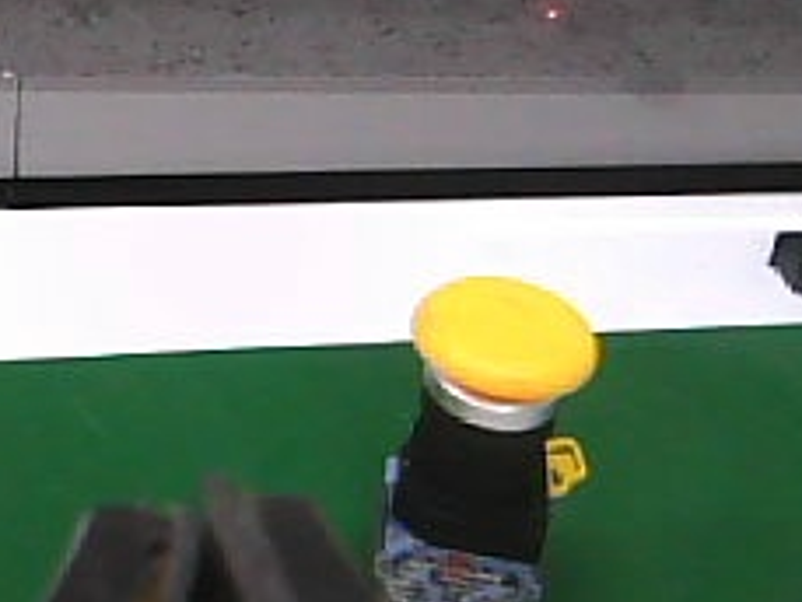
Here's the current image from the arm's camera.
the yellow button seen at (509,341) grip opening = 1.5 inches
